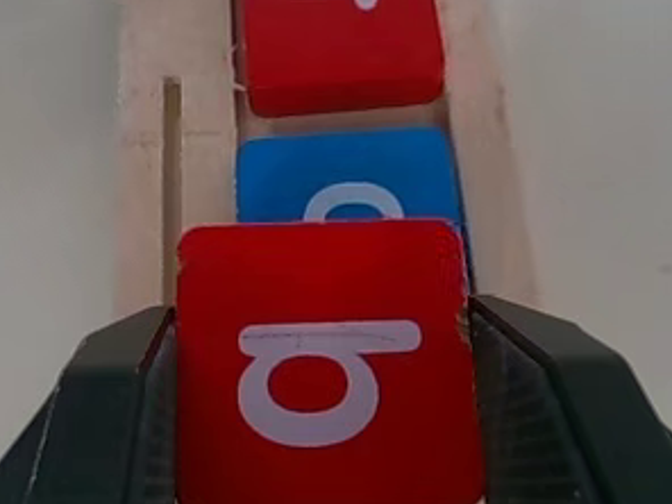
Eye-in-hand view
Q: Please tell me the depth of point (303, 135) as seen from the camera. Use a full sentence.
A: The image puts point (303, 135) at a depth of 13.6 centimetres.
Q: I need to know: is point (82, 502) nearer the camera than point (330, 230) is?
A: Yes
Q: Distance of point (548, 330) from the lens? Use a full sentence.
A: Measured from the camera, point (548, 330) is 8.8 centimetres away.
Q: What distance is point (341, 128) from the camera at? Use a full sentence.
A: Seen from the camera, point (341, 128) lies at a depth of 13.9 centimetres.
Q: Range to point (253, 244)? Use a full sentence.
A: In camera coordinates, point (253, 244) has a depth of 10.1 centimetres.
Q: Distance of point (244, 73) from the lens? Use a full sentence.
A: The range from the camera to point (244, 73) is 14.0 centimetres.
Q: Point (244, 73) from point (548, 330), distance? Use a full sentence.
A: Point (244, 73) and point (548, 330) sit about 7.2 centimetres from each other.
